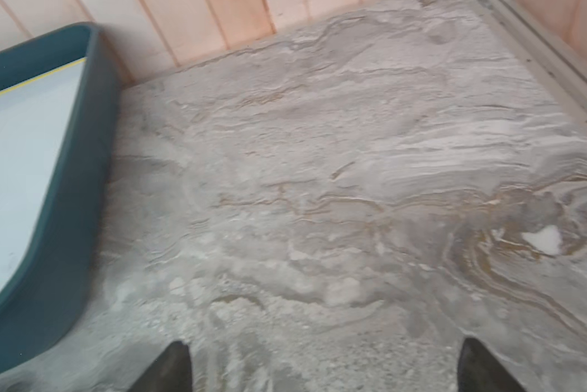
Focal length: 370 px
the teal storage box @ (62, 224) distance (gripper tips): 0.26 meters
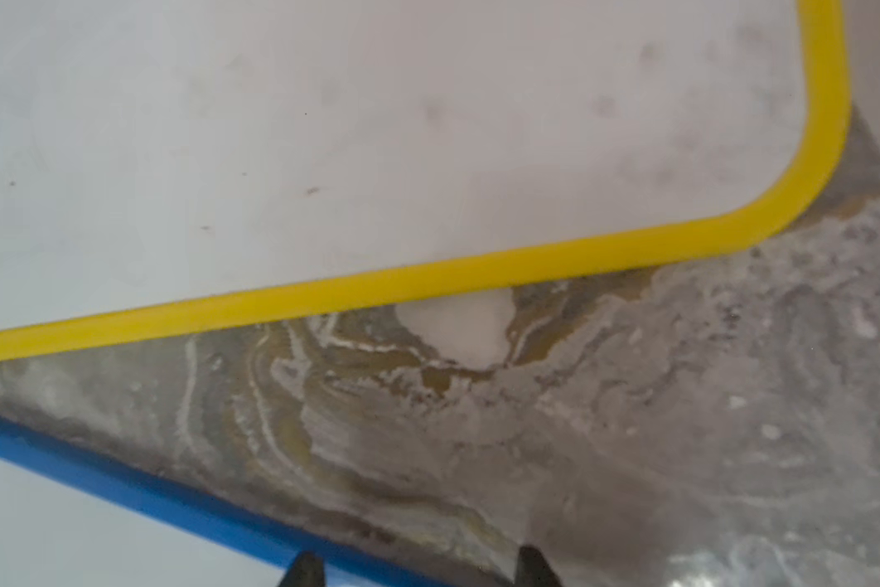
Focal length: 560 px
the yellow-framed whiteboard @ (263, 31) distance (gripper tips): 0.10 meters
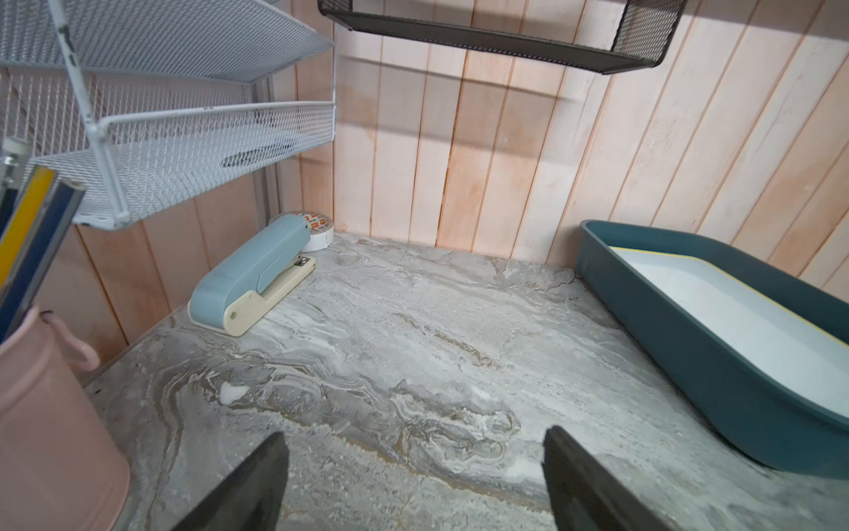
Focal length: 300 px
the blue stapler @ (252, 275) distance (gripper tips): 0.25 meters
